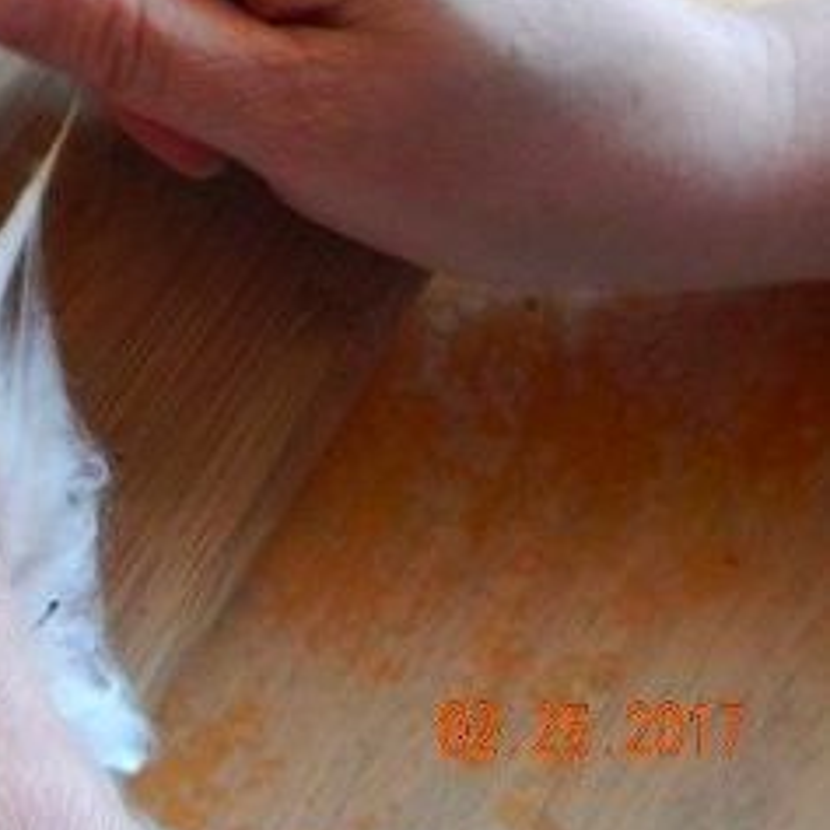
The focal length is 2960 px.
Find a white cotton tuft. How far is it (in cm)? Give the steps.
Pixel: (19, 499)
Endpoints: (47, 162), (89, 751)
Apparent size = sqrt((89 - 47)^2 + (751 - 162)^2) = 590 px
Real size ≈ 9.3 cm
Depth = focal length * real size / apparent size = 2960 * 9.3 / 590 = 46.7 cm
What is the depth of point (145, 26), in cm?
47.5
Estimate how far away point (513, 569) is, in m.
0.477
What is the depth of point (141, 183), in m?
0.511
